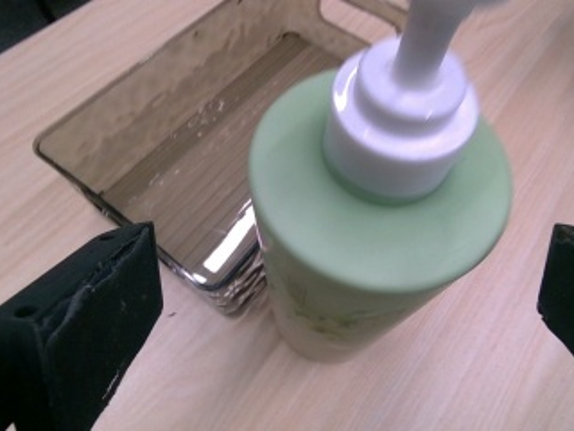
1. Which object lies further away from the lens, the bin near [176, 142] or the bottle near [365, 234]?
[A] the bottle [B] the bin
[B]
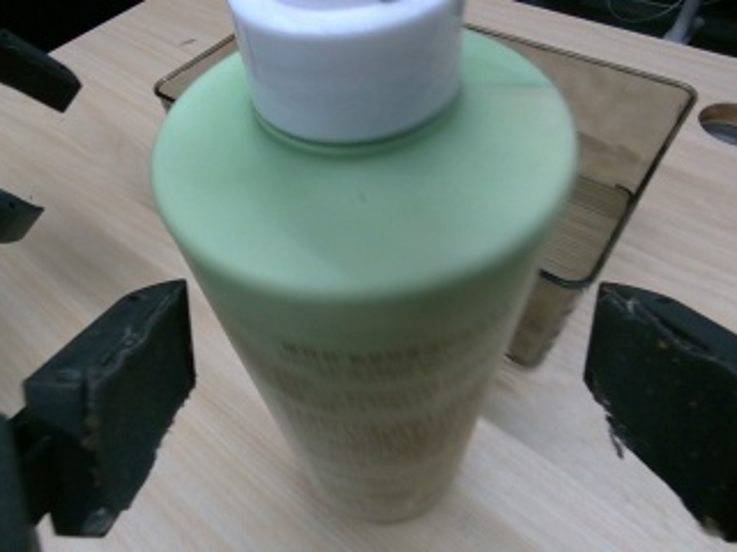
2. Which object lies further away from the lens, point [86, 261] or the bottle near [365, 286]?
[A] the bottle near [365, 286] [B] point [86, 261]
[B]
